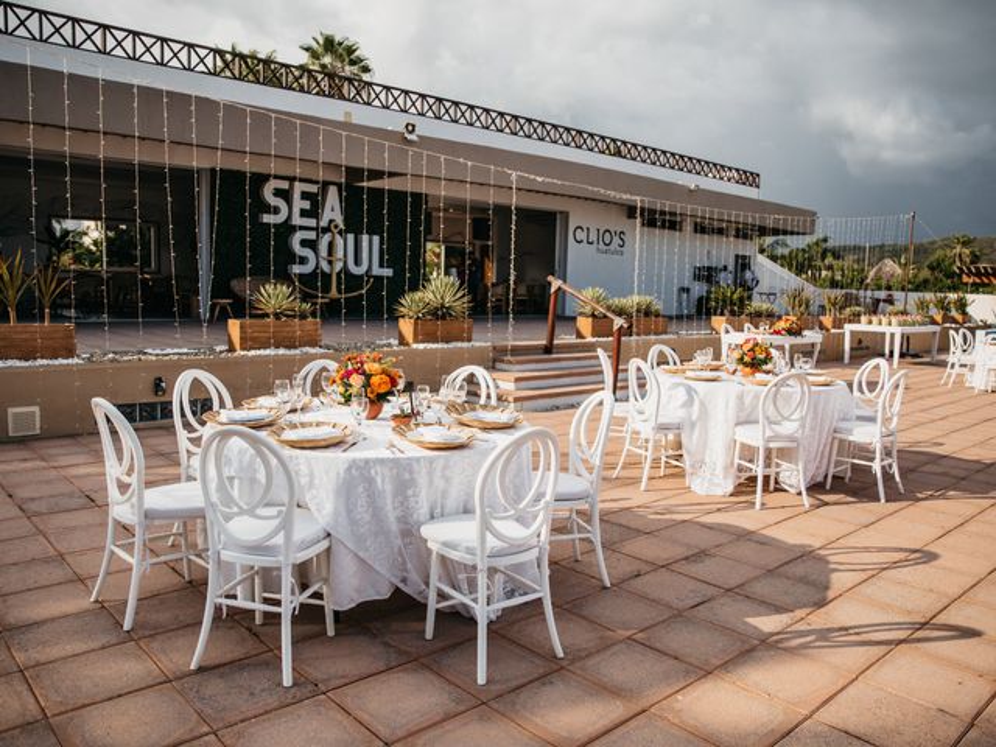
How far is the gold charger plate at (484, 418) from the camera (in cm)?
345.3
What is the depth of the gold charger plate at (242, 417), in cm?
334.6
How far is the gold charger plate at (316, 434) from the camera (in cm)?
296.5
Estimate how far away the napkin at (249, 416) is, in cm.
338.2
